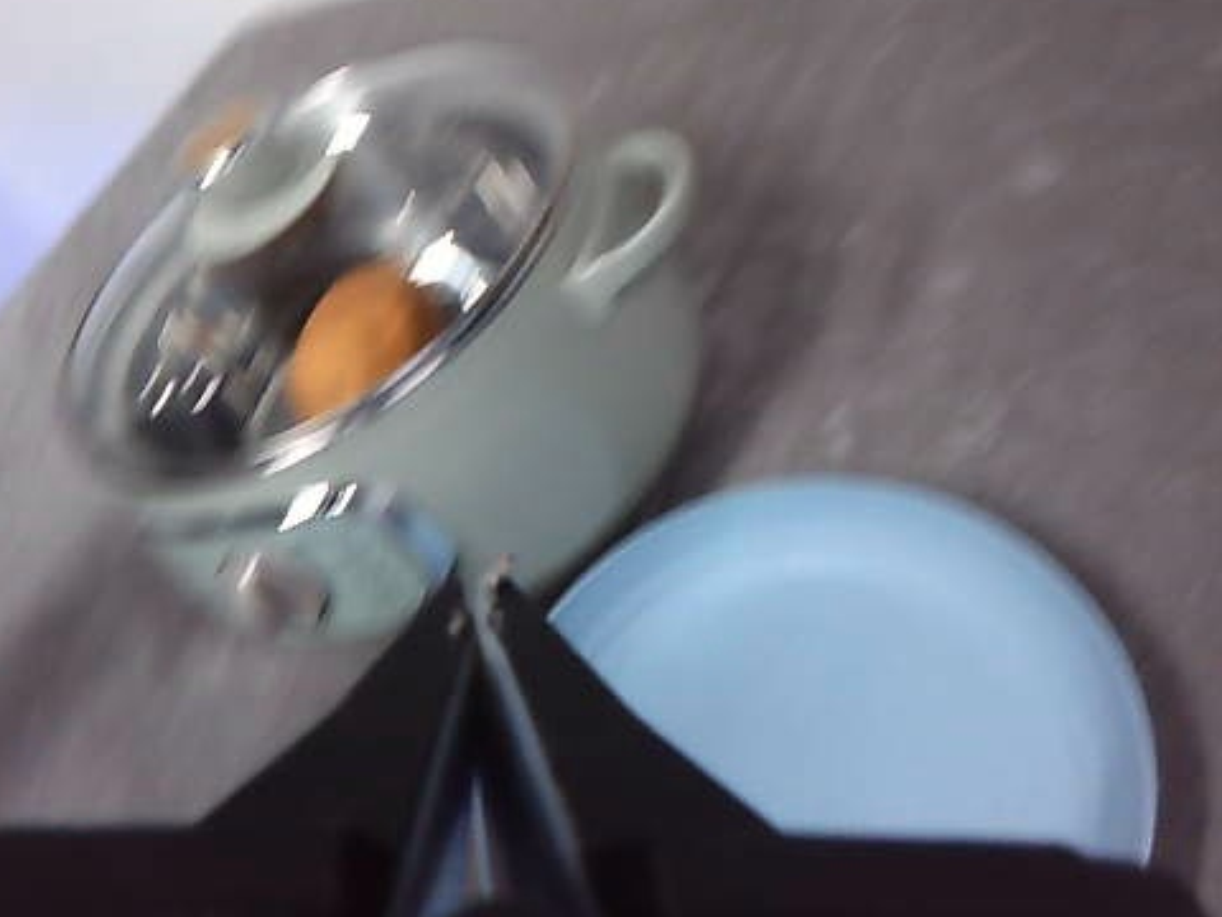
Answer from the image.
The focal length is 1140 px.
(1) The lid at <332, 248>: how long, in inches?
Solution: 9.0 inches
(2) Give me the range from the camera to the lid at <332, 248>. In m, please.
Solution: 0.539 metres
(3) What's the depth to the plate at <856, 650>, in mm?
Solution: 372 millimetres
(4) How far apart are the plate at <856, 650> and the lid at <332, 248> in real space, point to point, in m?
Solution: 0.295 metres
